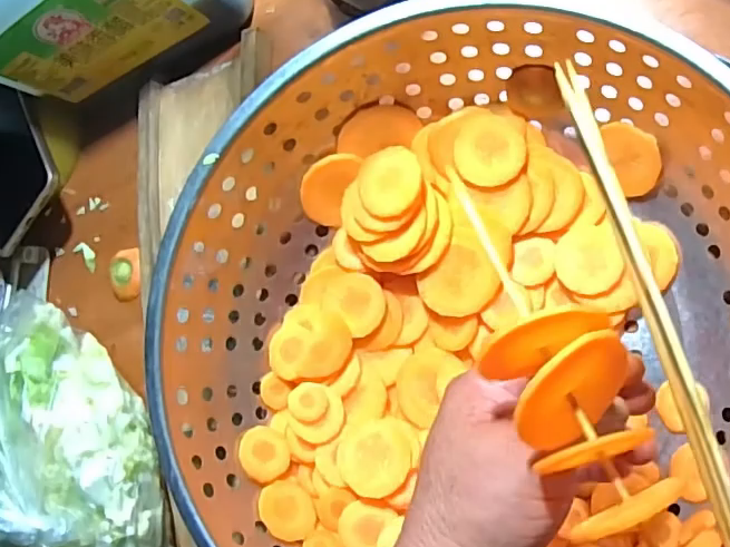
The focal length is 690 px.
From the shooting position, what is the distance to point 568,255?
352 millimetres

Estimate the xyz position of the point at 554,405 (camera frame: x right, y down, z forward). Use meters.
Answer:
(0.062, 0.044, 0.217)

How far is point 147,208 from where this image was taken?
452 mm

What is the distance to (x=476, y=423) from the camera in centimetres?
24.5

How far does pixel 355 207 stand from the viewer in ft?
1.226

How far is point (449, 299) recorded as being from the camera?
0.369 m

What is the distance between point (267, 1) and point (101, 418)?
0.959ft

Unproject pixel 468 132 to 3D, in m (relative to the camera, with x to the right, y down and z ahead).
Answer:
(0.052, -0.075, 0.358)

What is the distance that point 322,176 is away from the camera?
0.380 metres

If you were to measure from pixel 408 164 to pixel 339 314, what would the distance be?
9.2 centimetres

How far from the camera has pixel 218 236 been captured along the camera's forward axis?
0.366 meters

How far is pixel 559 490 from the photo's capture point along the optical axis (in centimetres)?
23.6

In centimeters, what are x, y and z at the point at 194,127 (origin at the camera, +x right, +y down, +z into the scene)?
(-12.1, -10.0, 45.5)

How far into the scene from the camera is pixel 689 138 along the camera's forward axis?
30.4cm
